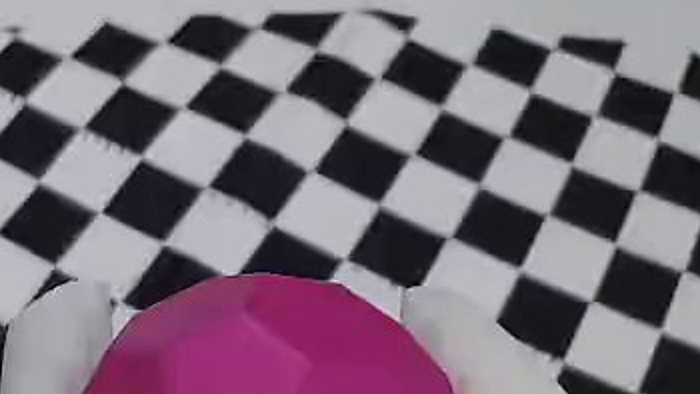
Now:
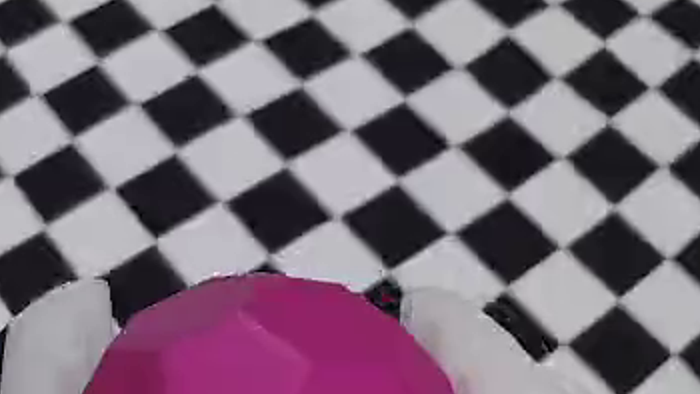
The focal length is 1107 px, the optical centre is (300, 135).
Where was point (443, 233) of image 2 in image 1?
out of view
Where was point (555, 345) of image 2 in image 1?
out of view
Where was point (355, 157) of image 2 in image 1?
out of view
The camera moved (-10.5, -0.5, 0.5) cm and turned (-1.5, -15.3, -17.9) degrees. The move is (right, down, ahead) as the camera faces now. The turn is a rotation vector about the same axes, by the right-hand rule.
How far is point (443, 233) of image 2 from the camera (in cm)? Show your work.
Same point in image 1: out of view, so can't triangulate
Depth ≈ 26.8 cm
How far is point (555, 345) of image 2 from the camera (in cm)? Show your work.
Same point in image 1: out of view, so can't triangulate
Depth ≈ 24.8 cm
